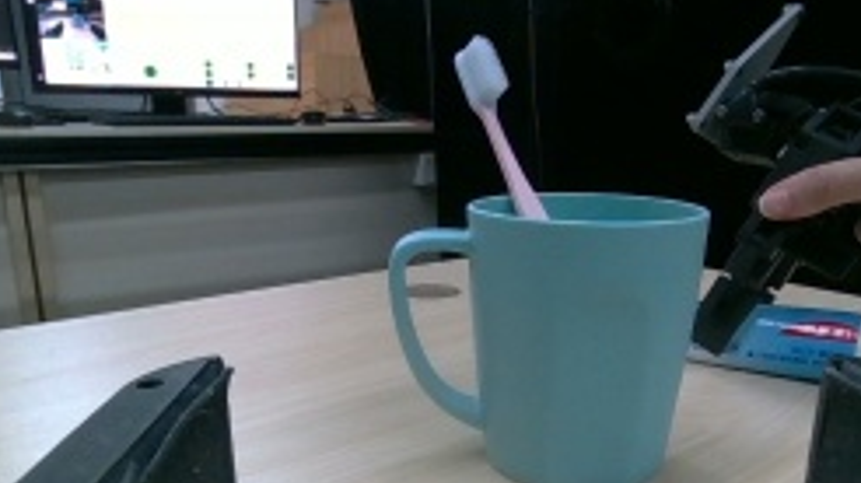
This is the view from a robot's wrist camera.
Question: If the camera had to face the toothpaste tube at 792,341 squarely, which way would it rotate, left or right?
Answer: Right

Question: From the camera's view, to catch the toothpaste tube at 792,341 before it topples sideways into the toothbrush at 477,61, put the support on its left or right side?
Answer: Left

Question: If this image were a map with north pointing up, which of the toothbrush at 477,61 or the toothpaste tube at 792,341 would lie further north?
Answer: The toothbrush

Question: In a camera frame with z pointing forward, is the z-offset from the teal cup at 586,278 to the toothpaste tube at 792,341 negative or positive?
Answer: Positive

